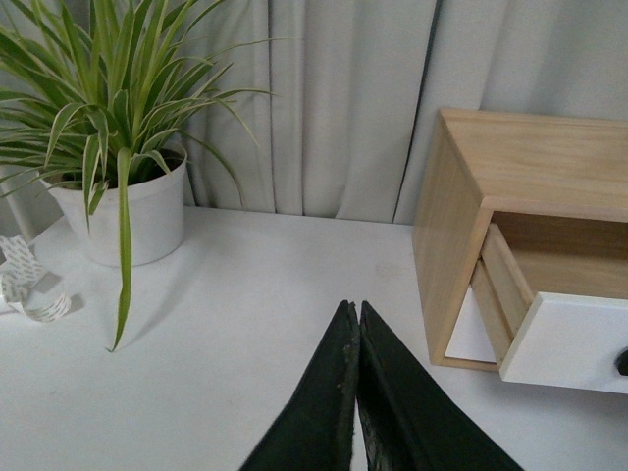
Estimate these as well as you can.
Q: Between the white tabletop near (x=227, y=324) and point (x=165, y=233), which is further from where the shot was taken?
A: Point (x=165, y=233).
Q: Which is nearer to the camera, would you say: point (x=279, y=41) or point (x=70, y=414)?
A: Point (x=70, y=414).
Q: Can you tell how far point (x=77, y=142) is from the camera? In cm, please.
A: 43.5cm.
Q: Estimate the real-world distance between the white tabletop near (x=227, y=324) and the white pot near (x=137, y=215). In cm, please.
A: 18.3cm.
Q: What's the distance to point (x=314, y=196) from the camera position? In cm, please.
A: 66.8cm.
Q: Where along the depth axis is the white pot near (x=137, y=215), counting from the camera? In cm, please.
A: 50.2cm.
